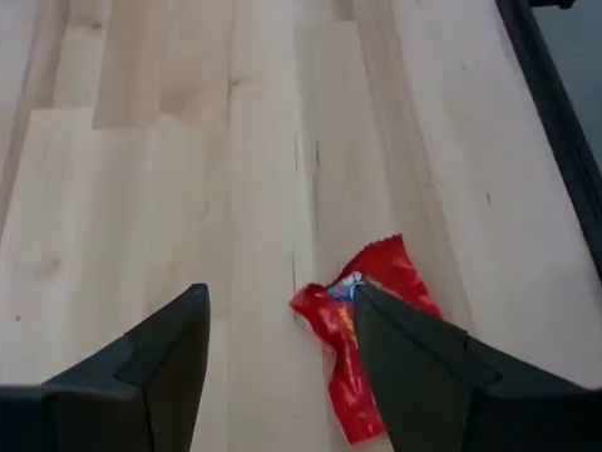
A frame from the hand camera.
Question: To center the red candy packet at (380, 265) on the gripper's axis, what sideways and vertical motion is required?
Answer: Right: 5.6 cm and down: 2.9 cm.

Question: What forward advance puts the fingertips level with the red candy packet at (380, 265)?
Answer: 8.5 cm.

